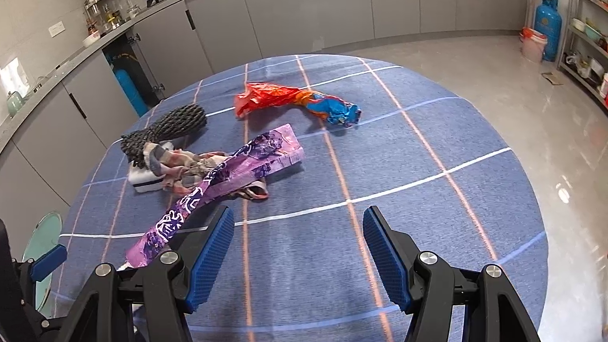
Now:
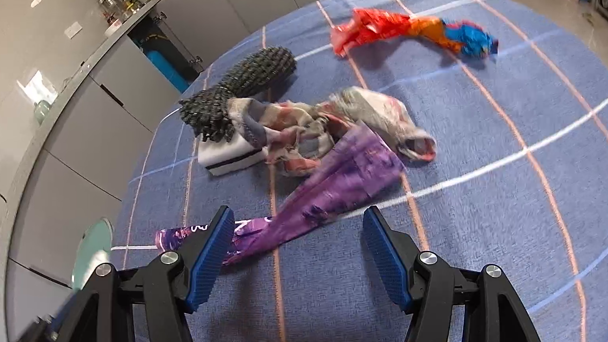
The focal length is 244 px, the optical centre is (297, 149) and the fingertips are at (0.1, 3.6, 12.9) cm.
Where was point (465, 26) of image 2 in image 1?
[329, 100]
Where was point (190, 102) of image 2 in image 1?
[128, 138]
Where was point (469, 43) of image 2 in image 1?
[330, 114]
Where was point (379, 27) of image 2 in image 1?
[260, 100]
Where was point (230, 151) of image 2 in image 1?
[147, 176]
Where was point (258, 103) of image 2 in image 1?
[160, 148]
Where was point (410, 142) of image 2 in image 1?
[252, 186]
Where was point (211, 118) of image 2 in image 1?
[138, 152]
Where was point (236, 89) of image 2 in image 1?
[158, 134]
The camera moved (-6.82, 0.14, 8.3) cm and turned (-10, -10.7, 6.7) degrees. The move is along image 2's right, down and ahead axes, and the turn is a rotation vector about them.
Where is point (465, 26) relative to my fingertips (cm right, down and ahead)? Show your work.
In image 1: (329, 100)
Lens distortion: too large to triangulate
Depth by eye ≈ 14.8 cm
Right of the camera ≈ 14.0 cm
Down from the camera ≈ -10.3 cm
Offset = (right, down, depth) - fingertips = (14.0, -10.3, 14.8) - (0.1, 3.6, 12.9) = (13.9, -13.9, 1.9) cm
Between the fingers? no
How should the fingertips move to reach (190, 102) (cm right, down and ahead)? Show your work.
In image 1: (128, 138)
Lens distortion: too large to triangulate
Depth by eye ≈ 18.4 cm
Right of the camera ≈ -8.8 cm
Down from the camera ≈ -3.9 cm
Offset = (right, down, depth) - fingertips = (-8.8, -3.9, 18.4) - (0.1, 3.6, 12.9) = (-8.9, -7.5, 5.5) cm
Between the fingers? no
